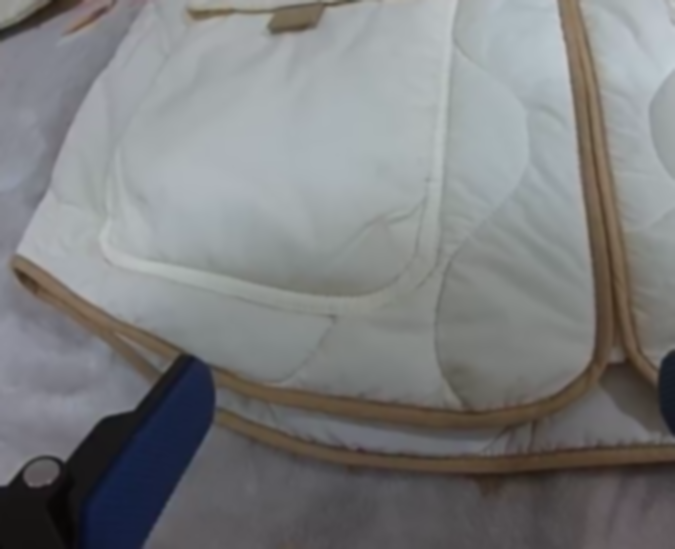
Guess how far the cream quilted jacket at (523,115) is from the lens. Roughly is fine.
0.19 meters
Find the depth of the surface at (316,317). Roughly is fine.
0.18 meters
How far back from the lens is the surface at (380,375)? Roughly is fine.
0.17 meters
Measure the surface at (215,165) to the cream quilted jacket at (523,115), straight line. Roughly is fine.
0.12 meters
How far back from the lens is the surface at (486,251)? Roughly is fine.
0.17 meters
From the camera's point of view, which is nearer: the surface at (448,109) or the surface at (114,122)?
the surface at (448,109)
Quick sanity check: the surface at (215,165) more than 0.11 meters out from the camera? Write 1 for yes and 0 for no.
1
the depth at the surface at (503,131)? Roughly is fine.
0.19 meters
